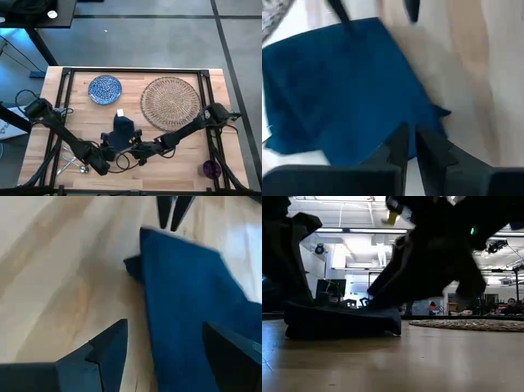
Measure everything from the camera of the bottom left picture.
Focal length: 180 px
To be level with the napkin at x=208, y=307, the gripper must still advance 74 mm.
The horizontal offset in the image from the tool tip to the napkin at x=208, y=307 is 47 mm to the right.
